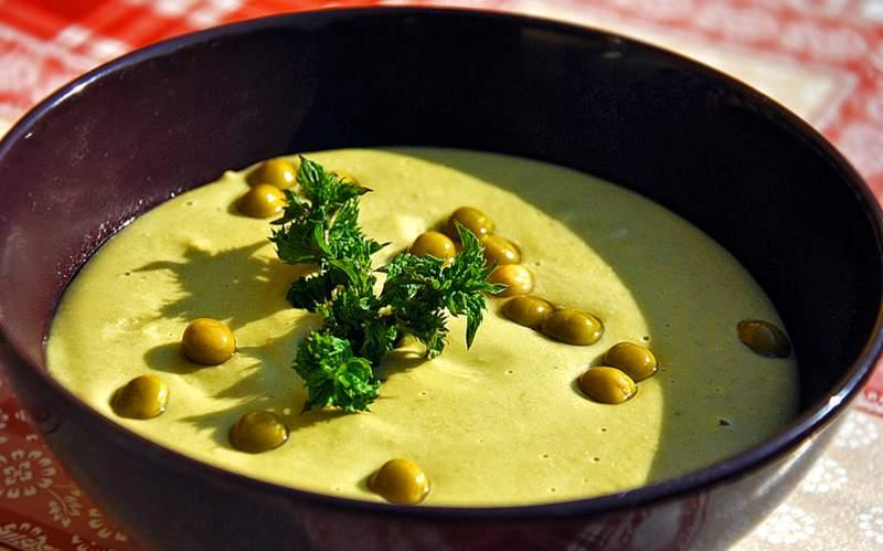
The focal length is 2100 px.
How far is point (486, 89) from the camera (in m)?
0.378
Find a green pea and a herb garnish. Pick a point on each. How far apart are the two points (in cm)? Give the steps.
Green pea: at (573, 327), depth ≈ 32.4 cm
Herb garnish: at (354, 294), depth ≈ 31.1 cm
Difference in the image plane ≈ 3.4 cm
Depth difference = 32.4 - 31.1 = 1.3 cm
Distance = √(difference in the image plane² + depth difference²) = √(3.4² + 1.3²) = 3.6 cm
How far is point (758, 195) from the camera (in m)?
0.351
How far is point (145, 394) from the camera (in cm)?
30.4
